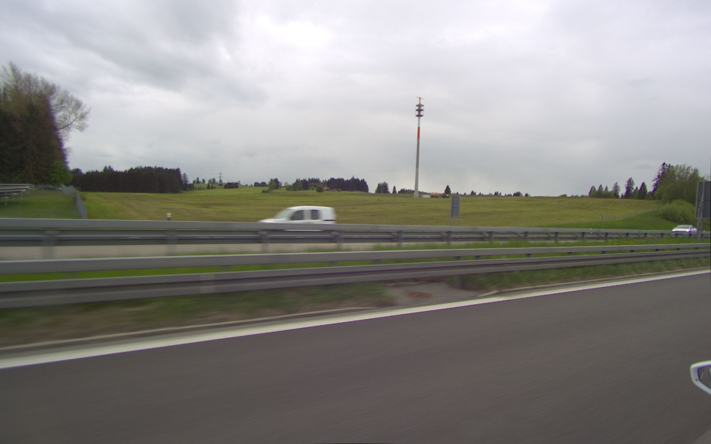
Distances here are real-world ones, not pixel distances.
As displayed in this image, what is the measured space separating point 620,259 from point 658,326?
24.7 feet

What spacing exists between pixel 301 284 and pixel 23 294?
363 cm

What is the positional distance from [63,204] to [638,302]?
197 feet

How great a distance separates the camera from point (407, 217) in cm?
6735

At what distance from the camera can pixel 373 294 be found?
271 inches

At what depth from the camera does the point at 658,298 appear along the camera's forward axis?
8.10 m

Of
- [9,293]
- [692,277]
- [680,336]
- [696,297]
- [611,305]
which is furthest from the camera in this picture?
[692,277]

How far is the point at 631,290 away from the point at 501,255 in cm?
309

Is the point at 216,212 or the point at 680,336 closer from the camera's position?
the point at 680,336

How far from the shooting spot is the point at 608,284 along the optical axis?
32.7 feet

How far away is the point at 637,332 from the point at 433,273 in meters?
3.55

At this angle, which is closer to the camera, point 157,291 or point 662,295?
point 157,291

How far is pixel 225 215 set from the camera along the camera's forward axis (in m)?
53.3

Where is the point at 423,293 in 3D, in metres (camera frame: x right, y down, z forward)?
(1.48, 1.51, 8.27)

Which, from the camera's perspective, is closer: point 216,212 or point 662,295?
point 662,295

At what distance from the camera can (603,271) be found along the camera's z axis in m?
11.0

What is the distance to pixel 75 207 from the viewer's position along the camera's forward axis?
45354mm

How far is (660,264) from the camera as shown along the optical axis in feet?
42.6

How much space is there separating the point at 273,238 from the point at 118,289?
4.32 m

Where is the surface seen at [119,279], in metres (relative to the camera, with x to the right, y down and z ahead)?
(-3.22, 0.71, 4.93)

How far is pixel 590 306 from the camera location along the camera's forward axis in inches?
277

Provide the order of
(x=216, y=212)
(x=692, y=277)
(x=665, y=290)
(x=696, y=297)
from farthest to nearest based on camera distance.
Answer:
1. (x=216, y=212)
2. (x=692, y=277)
3. (x=665, y=290)
4. (x=696, y=297)

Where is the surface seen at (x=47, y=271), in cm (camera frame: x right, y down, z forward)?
(-407, 58, 477)
